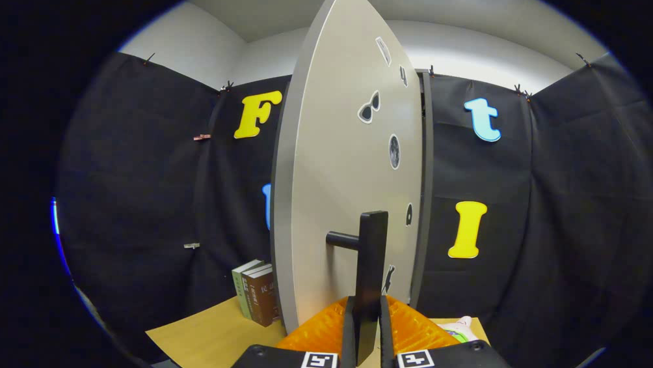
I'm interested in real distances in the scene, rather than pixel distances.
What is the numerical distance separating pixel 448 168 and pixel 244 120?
98.8cm

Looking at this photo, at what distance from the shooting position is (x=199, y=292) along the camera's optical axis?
0.95m

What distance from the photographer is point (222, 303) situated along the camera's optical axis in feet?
2.43

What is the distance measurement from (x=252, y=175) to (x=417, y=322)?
988mm

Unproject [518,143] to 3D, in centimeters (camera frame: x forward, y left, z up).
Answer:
(64.1, -81.5, 24.1)

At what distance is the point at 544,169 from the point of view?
0.54 m

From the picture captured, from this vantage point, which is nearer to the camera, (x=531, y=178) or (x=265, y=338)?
(x=265, y=338)

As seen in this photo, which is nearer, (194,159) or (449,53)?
(449,53)

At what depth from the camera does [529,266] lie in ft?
1.73

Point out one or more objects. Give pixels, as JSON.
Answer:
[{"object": "grey cabinet door", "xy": [342, 178]}, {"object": "wooden table", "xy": [212, 340]}, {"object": "black bar handle", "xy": [371, 269]}]

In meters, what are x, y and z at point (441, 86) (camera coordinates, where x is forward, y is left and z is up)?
(0.757, -0.479, 0.521)

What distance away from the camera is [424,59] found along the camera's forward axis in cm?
79.7

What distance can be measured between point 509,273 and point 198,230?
159.5 cm

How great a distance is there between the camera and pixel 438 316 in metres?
0.71

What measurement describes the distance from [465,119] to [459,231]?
54.7cm

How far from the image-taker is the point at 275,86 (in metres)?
0.98

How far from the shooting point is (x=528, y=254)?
552 millimetres

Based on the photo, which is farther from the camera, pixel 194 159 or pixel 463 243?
pixel 194 159
